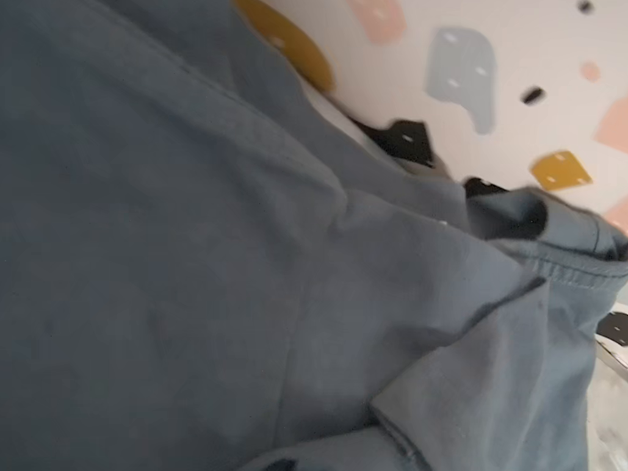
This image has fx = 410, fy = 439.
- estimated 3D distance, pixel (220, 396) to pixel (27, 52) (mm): 78
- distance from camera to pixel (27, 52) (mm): 102
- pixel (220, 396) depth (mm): 106
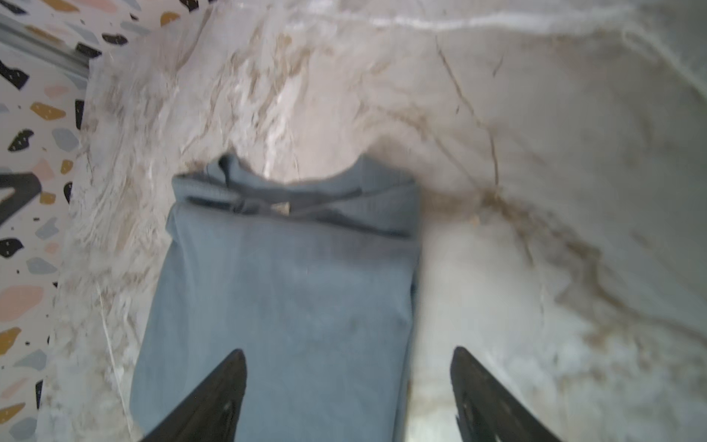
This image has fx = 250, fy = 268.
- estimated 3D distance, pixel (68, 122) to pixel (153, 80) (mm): 305
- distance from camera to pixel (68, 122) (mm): 460
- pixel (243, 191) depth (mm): 231
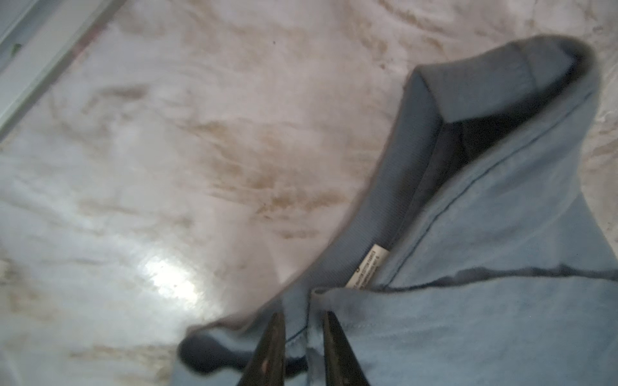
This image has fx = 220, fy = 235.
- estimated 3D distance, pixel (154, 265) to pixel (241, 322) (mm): 44
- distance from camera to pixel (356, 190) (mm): 98
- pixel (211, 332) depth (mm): 95
